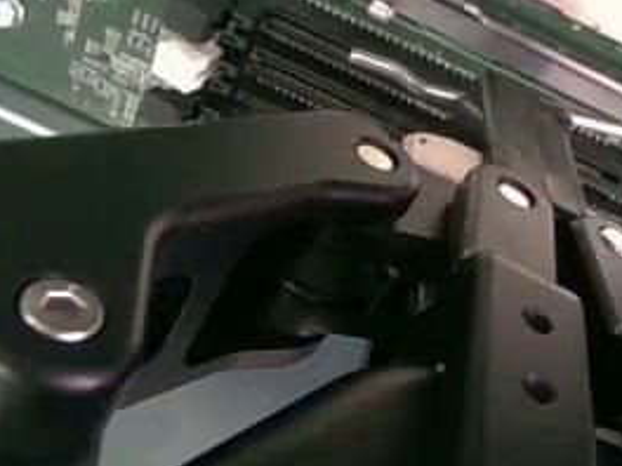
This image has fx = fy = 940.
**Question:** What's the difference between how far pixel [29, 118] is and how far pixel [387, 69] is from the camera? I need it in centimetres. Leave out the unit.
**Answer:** 3.0

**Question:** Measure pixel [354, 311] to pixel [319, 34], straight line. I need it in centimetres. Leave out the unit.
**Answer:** 6.8

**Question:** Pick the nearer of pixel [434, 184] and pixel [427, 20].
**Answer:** pixel [434, 184]

